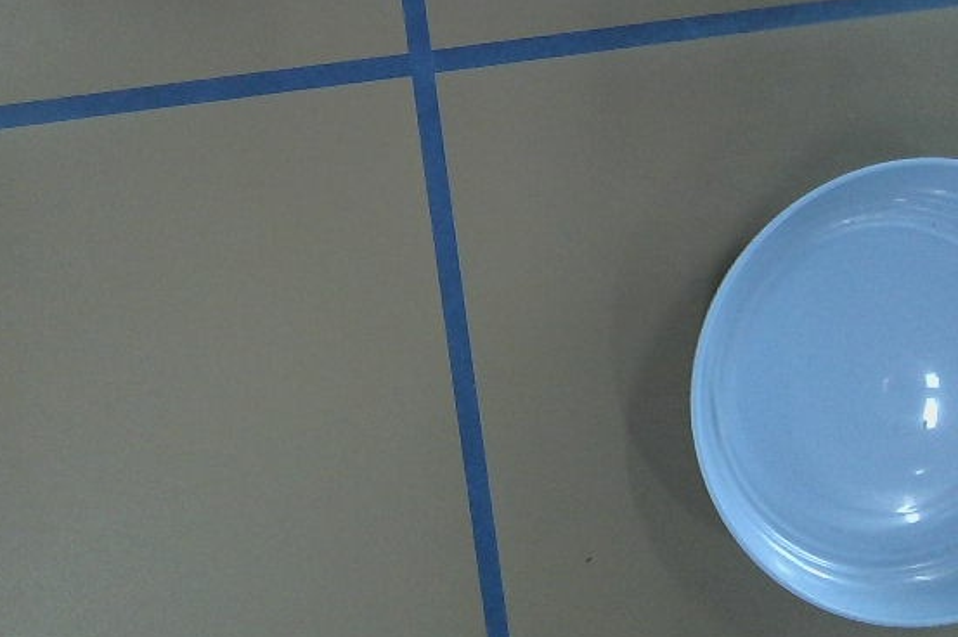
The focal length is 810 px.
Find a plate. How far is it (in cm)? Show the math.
Position in the image: (854, 405)
Edge pixels: (823, 186), (823, 610)
Apparent size = 610 - 186 = 424 px
True size: about 18.2 cm
Distance = focal length * true size / apparent size = 810 * 18.2 / 424 = 34.8 cm
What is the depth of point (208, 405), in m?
0.35
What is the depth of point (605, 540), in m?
0.36
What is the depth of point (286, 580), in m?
0.35
